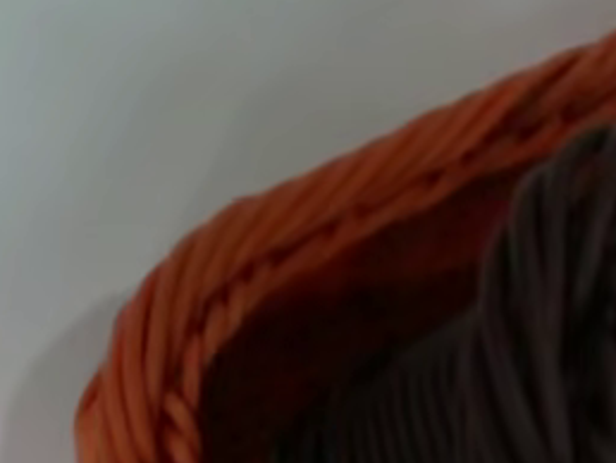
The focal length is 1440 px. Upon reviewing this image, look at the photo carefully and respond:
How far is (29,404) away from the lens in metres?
0.29

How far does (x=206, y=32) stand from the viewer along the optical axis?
30.6 centimetres

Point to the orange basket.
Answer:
(364, 223)

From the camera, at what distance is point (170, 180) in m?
0.30

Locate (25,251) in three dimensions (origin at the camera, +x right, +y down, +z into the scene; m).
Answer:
(-0.057, 0.004, 0.288)

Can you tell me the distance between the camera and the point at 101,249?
0.972ft

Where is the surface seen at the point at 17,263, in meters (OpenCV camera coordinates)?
(-0.058, 0.007, 0.287)

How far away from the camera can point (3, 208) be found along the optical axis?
285mm

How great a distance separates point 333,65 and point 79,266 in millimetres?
74

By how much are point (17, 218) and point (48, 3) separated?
0.144 feet

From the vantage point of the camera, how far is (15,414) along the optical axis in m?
0.29

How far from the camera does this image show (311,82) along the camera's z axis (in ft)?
1.05

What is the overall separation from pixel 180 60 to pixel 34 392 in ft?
0.25

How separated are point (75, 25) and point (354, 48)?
2.66 inches

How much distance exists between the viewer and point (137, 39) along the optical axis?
0.30 metres
